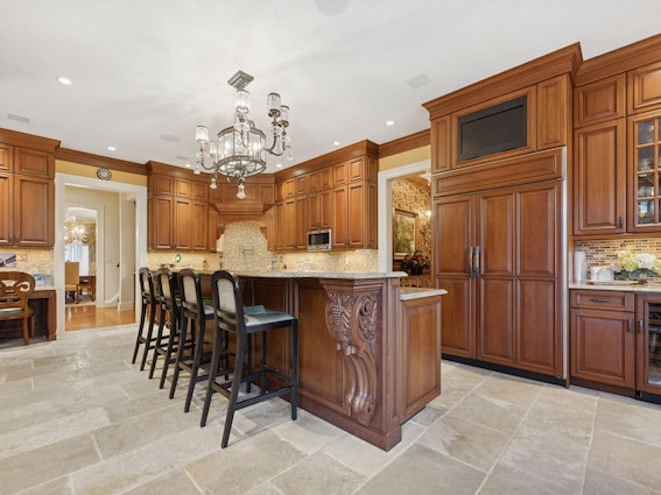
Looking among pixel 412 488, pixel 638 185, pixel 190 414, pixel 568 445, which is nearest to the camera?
pixel 412 488

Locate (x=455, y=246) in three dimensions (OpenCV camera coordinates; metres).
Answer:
(1.36, -0.01, 3.61)

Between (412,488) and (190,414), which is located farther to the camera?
(190,414)

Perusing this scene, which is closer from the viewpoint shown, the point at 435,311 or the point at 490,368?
the point at 435,311

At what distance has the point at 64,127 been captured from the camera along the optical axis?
4.40 metres

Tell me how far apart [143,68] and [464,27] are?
2.85 metres

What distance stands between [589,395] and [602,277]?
111 cm

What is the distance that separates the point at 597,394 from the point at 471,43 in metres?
3.14

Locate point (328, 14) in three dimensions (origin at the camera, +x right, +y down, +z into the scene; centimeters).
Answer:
(-2, -173, 242)

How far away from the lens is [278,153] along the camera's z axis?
3.25m

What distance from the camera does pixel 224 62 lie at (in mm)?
2968

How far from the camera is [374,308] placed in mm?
1955

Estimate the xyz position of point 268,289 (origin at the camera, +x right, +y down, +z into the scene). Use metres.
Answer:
(-0.51, 0.35, 2.69)

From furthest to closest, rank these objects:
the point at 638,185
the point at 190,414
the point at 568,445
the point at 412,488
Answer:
the point at 638,185
the point at 190,414
the point at 568,445
the point at 412,488

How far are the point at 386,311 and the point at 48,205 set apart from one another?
5513mm

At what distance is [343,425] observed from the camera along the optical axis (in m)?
2.14

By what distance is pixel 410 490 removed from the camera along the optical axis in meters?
1.58

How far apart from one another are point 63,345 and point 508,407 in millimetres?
5306

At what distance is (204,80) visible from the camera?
3.27m

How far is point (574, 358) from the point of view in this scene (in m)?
2.93

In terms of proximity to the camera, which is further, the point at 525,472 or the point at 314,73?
the point at 314,73

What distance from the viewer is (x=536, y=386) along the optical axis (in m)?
2.94

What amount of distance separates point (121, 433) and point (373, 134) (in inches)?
175
